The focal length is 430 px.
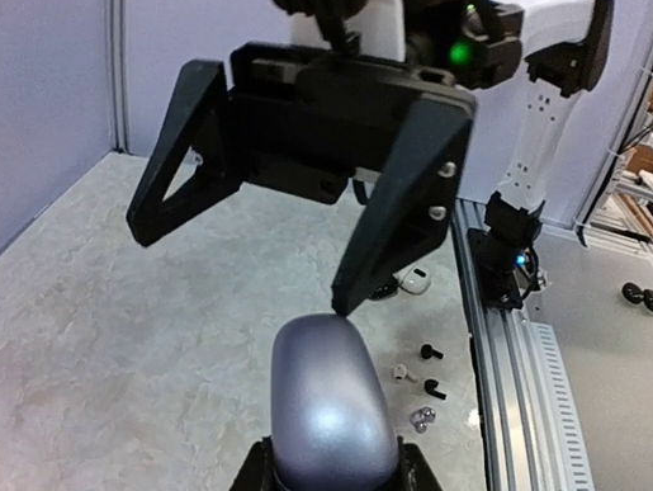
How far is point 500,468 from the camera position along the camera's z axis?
0.402 meters

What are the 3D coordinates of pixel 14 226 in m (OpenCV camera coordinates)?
(-0.513, -0.030, 0.584)

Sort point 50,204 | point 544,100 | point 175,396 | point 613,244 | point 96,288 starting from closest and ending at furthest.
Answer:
point 175,396, point 544,100, point 96,288, point 50,204, point 613,244

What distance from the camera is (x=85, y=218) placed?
0.638 m

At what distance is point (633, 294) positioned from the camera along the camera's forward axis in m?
0.668

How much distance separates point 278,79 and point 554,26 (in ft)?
0.968

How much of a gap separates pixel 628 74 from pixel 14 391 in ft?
3.533

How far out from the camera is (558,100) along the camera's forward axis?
44.9cm

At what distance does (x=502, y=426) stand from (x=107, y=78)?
36.19 inches

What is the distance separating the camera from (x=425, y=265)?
26.40 inches

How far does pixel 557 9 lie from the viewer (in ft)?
1.006

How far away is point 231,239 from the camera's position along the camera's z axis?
0.655 metres

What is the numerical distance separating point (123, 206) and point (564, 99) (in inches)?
26.87

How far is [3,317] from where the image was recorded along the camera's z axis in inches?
17.75

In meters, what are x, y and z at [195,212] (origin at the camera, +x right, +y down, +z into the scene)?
(-0.057, -0.014, 0.181)

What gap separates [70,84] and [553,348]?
0.911 m

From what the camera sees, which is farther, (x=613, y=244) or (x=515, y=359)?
(x=613, y=244)

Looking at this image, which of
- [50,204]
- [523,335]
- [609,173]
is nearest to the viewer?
[523,335]

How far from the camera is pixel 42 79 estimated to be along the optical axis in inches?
22.43

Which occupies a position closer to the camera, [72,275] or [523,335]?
[72,275]

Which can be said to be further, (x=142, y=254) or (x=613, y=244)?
(x=613, y=244)

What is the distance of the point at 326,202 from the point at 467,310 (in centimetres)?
47.1

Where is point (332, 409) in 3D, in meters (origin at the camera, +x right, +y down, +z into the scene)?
(0.001, 0.033, 0.084)
